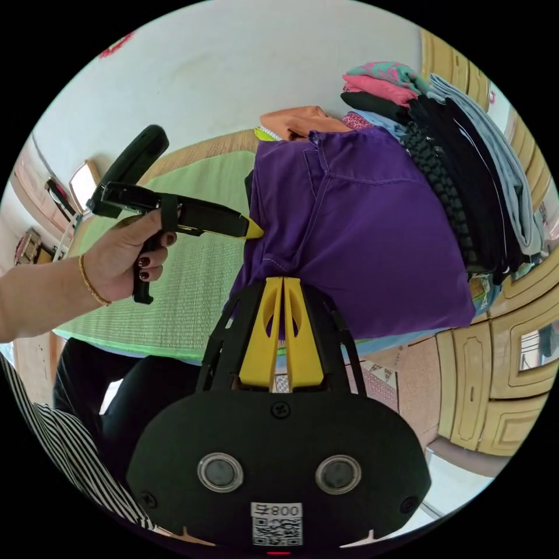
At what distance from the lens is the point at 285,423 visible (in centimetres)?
4.0

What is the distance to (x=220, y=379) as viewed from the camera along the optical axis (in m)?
0.058

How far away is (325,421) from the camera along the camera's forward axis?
0.040m

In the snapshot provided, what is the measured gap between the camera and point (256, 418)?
41 mm

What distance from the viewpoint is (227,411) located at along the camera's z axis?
42 mm

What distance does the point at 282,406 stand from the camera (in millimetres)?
46

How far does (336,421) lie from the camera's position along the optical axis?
40 millimetres

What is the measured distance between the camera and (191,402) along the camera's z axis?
0.141 feet
